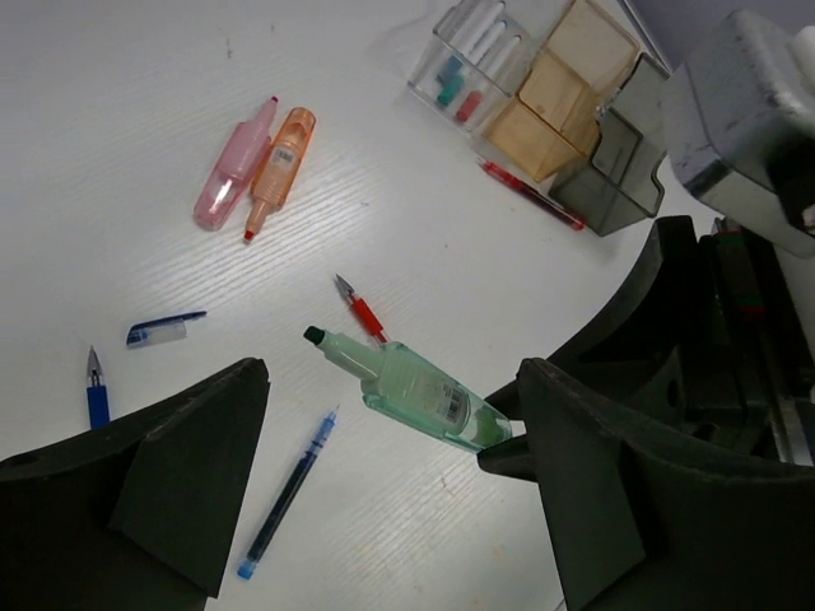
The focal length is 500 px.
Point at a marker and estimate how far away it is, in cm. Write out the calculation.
Location: (420, 396)
Endpoints: (387, 415), (424, 359)
Size in pixels = sqrt((424 - 387)^2 + (415 - 359)^2) = 67 px
Physical size: about 2.7 cm
Distance from the camera = focal length * physical size / size in pixels = 500 * 2.7 / 67 = 20.1 cm
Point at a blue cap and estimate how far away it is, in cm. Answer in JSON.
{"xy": [167, 331], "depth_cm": 32.5}
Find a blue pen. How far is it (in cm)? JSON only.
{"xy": [287, 498], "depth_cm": 32.9}
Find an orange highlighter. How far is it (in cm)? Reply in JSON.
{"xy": [282, 158], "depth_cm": 36.7}
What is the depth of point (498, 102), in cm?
42.1
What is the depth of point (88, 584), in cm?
7.1
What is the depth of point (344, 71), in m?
0.417
